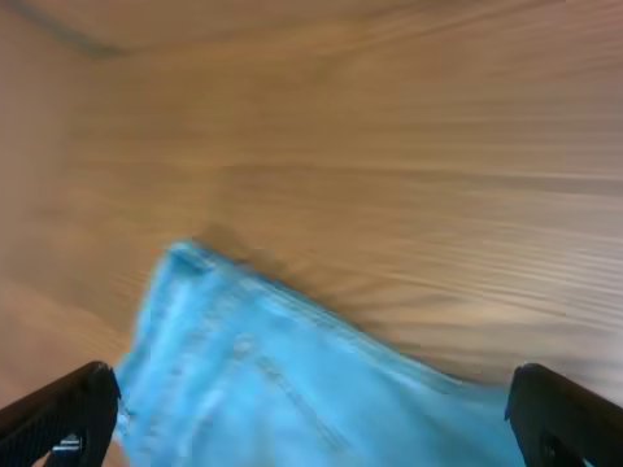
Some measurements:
### From this vantage point, how far off is the jeans at (265,388)? (Use N/A if it's out of view.)
Its depth is about 32.8 centimeters.

### Which is nearer in depth, pixel (454,158) or pixel (4,94)?
It's pixel (454,158).

### Report the depth value at pixel (283,42).
Roughly 46.7 centimeters from the viewpoint.

